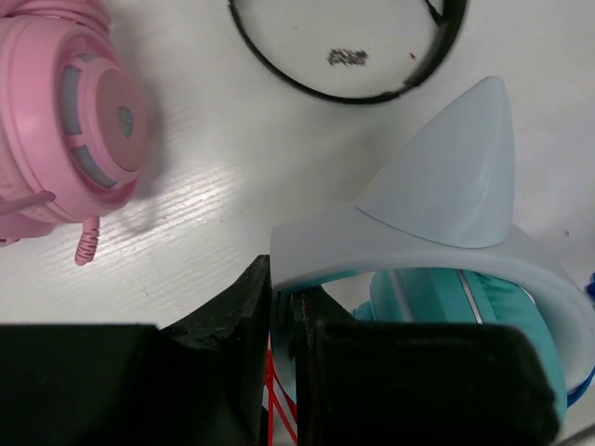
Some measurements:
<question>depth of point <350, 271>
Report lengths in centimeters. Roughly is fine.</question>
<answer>10</answer>
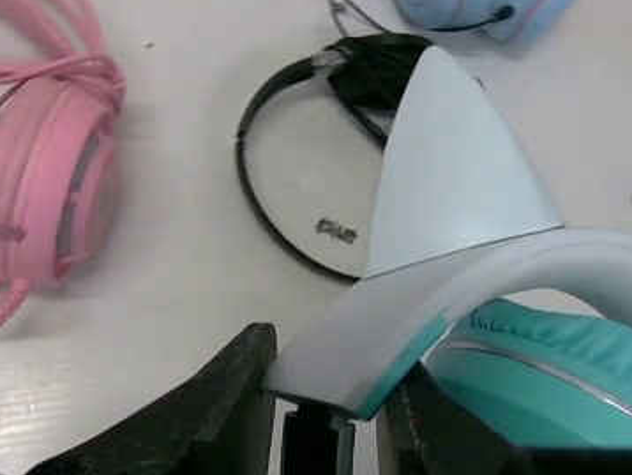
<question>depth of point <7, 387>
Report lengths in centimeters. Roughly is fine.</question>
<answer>37</answer>
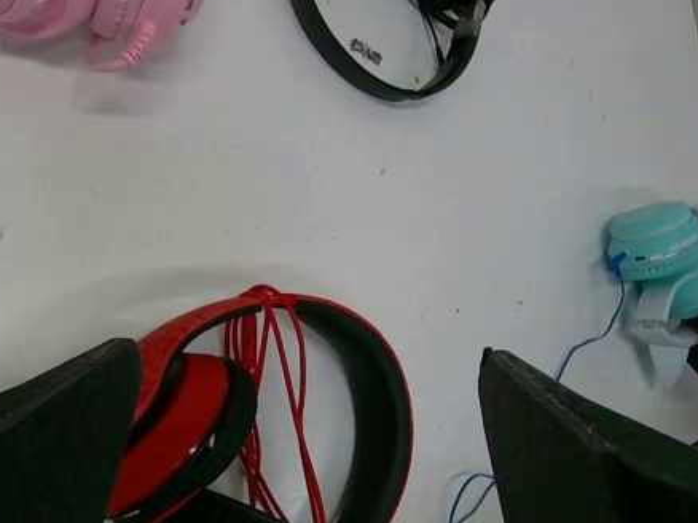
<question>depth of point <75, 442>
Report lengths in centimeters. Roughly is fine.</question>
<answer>11</answer>
